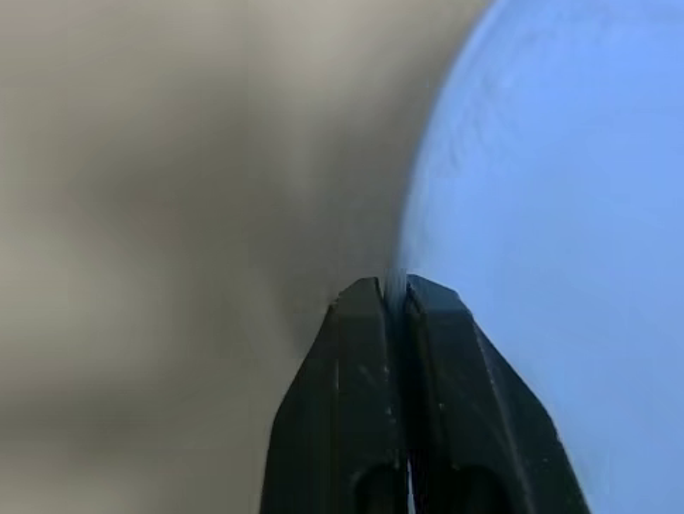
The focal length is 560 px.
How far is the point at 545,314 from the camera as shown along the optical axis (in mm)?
122

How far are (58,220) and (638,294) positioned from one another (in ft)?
0.428

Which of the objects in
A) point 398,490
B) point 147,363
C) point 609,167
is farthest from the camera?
point 609,167

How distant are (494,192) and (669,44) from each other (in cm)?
6.9

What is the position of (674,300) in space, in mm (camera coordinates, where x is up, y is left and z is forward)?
(-11, -83, 137)

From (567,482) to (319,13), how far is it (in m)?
0.125

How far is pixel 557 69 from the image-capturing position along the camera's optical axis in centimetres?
12.8

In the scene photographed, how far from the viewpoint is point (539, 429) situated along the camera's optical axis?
0.066m

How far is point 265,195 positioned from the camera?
12.5 centimetres

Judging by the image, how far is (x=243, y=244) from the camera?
122 mm

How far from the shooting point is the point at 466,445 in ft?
0.204

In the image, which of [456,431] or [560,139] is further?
[560,139]

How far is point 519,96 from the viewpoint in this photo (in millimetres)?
124

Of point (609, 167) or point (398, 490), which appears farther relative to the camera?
point (609, 167)

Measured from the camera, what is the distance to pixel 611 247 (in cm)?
13.2

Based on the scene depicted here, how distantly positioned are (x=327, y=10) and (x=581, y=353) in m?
0.106

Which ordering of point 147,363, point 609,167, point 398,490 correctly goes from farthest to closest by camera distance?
point 609,167 > point 147,363 > point 398,490

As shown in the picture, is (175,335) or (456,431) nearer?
(456,431)

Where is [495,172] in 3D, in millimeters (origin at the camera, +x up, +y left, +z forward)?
(18, -34, 121)

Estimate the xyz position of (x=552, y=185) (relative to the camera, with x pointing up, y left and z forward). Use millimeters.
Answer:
(16, -48, 127)

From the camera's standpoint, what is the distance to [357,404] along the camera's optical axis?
66 mm

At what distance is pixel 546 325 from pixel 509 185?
3.2cm

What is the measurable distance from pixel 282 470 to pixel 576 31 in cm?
12.0
